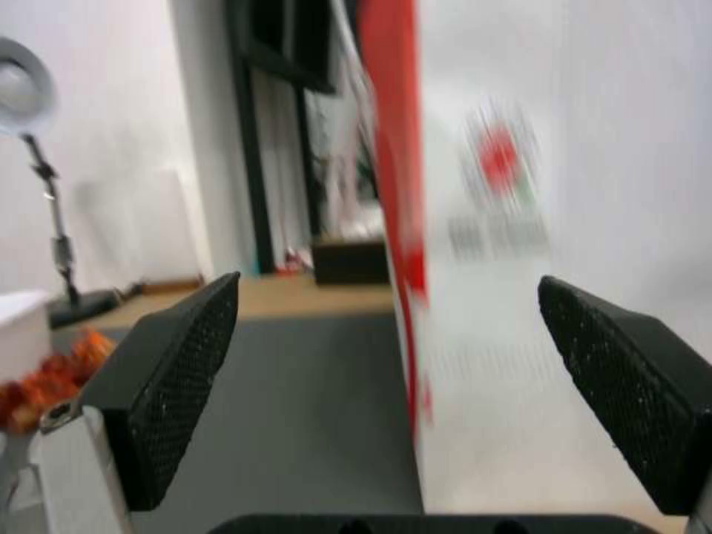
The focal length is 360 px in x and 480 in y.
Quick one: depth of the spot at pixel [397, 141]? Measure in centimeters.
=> 24 centimeters
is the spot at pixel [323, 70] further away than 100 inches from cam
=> no
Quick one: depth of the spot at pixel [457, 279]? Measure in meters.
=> 0.22 meters
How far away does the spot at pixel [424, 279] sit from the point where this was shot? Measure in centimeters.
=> 23 centimeters
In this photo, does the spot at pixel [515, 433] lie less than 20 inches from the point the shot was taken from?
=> yes
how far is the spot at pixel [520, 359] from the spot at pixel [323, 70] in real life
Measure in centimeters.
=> 136 centimeters
